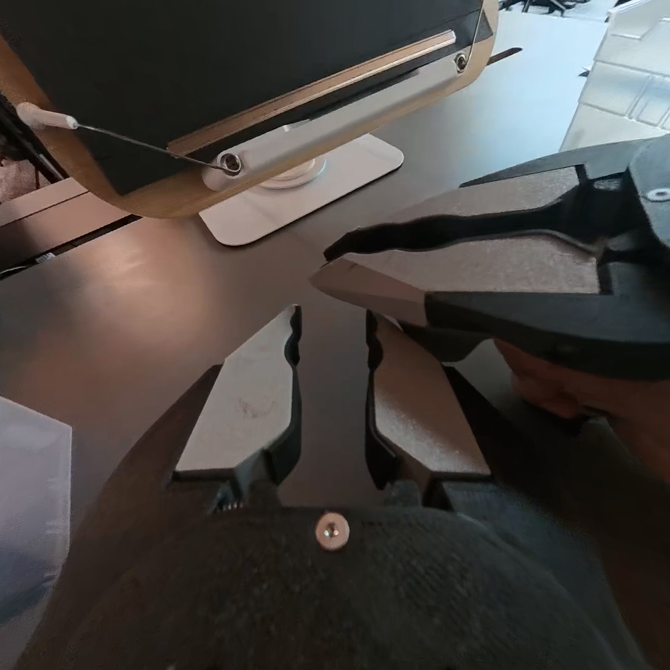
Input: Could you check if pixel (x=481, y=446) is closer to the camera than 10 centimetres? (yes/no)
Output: Yes.
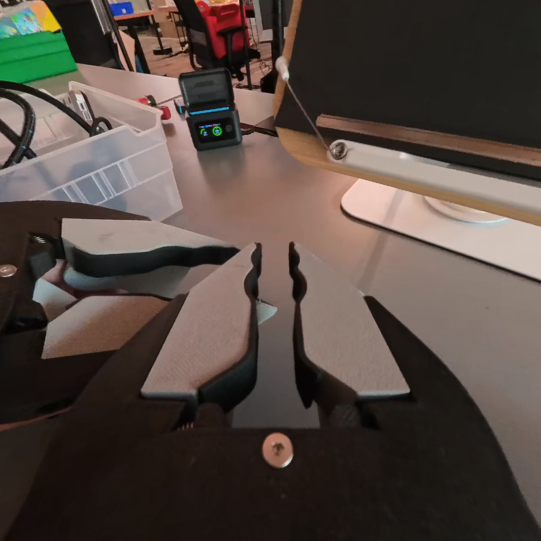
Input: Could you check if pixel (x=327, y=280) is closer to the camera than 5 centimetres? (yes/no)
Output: No.
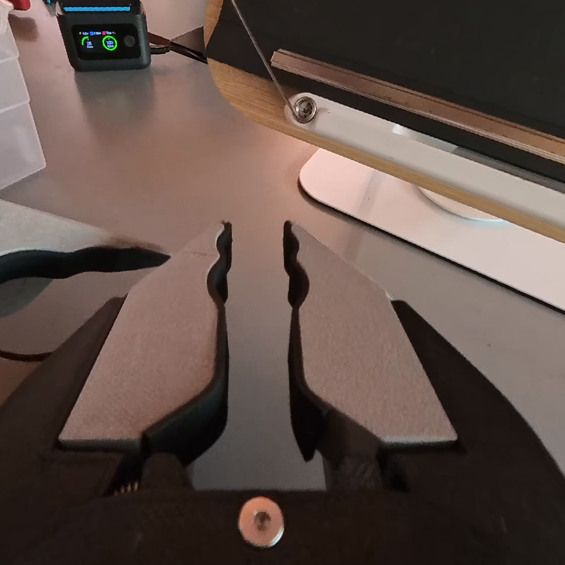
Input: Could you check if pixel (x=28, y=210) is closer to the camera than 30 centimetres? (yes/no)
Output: Yes.
